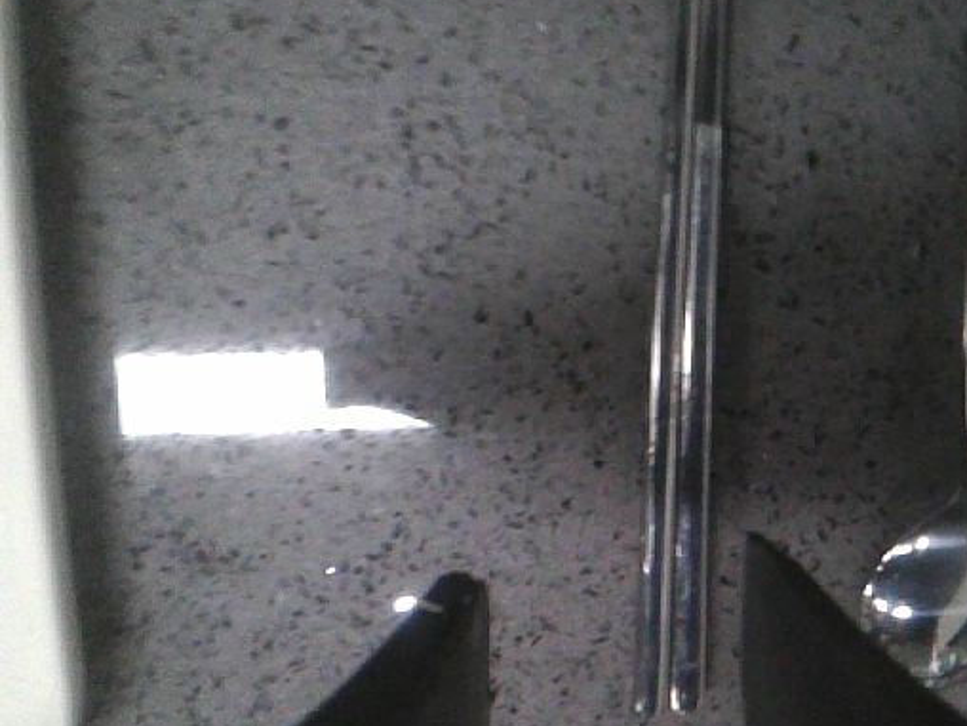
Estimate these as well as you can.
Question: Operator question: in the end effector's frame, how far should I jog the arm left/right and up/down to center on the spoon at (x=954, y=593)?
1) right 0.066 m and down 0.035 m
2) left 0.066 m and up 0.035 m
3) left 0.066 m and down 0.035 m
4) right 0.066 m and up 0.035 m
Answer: 1

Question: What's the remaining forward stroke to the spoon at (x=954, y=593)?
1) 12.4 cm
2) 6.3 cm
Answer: 2

